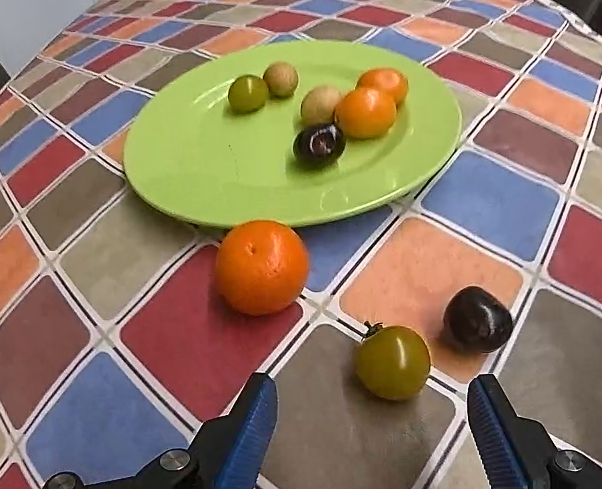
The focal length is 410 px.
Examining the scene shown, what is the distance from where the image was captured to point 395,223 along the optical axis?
21.0cm

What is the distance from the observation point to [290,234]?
17.1 cm

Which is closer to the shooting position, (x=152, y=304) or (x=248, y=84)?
(x=152, y=304)

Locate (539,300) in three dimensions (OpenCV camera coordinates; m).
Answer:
(0.112, 0.026, 0.170)

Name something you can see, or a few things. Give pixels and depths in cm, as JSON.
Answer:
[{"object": "green plate", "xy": [191, 172], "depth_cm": 24.1}, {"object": "checkered tablecloth", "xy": [311, 465], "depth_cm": 13.8}, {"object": "dark plum", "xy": [477, 318], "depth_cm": 14.6}, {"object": "green tomato", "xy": [392, 362], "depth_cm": 13.9}, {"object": "orange", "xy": [262, 266], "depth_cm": 16.1}]

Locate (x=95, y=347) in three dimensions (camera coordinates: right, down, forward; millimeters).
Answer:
(-104, 48, 181)

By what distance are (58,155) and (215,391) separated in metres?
0.26

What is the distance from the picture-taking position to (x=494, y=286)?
7.03 inches

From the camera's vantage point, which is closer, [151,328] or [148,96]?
[151,328]

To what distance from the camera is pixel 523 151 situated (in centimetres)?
24.4

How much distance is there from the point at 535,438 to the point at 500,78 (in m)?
0.34

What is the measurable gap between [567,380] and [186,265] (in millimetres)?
190

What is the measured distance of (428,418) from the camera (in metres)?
0.14

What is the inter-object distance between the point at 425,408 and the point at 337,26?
15.89 inches

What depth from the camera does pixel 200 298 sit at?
19.2 centimetres

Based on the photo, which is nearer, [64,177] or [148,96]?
[64,177]

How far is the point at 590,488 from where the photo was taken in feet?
0.17

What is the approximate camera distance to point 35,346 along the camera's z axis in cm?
18.5
